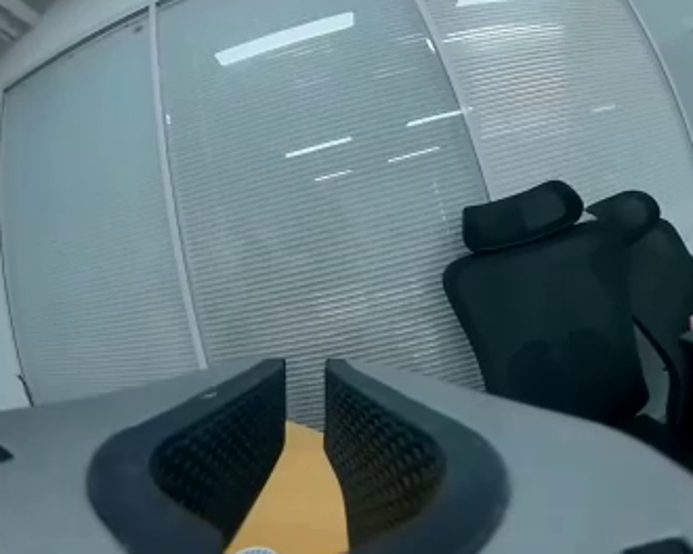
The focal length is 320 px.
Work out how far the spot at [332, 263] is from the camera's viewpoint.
106 cm
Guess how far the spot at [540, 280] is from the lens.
84 cm
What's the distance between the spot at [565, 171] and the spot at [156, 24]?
181 cm
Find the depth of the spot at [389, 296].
107 cm
